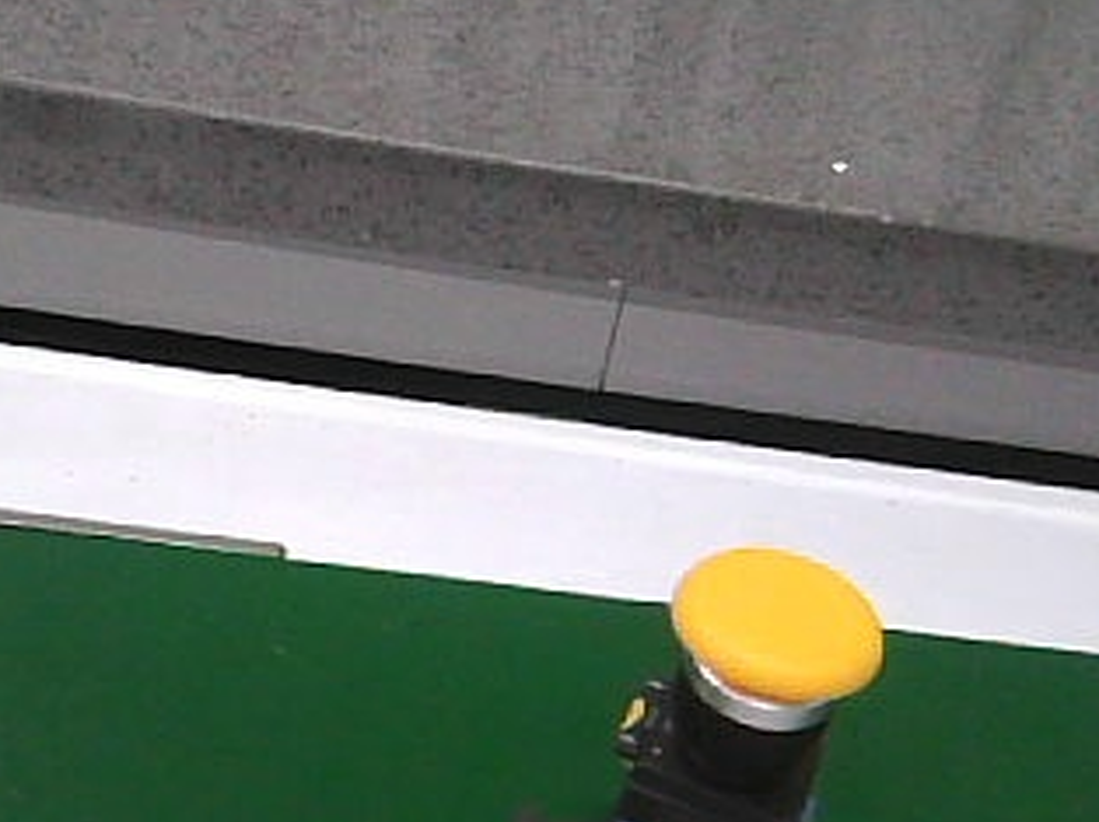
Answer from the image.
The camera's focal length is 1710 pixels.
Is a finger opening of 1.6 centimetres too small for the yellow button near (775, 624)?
yep
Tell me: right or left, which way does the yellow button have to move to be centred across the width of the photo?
left
